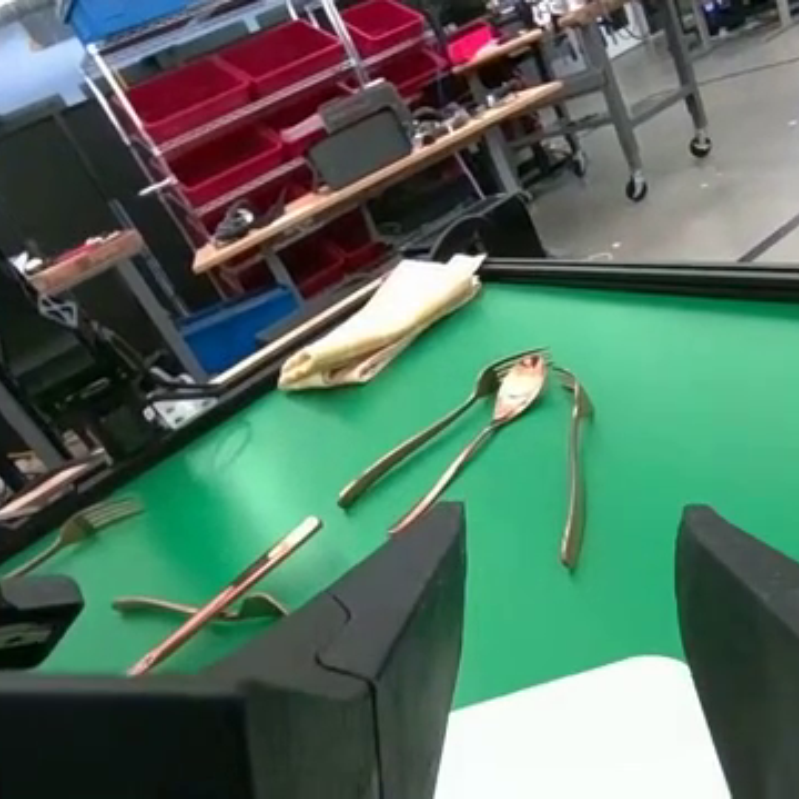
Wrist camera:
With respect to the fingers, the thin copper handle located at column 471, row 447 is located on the left.
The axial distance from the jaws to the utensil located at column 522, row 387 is 0.358 meters.
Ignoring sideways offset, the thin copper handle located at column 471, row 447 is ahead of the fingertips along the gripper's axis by 0.319 meters.
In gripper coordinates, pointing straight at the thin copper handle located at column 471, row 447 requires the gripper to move down.
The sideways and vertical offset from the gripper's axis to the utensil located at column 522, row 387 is 0.002 meters right and 0.103 meters down.
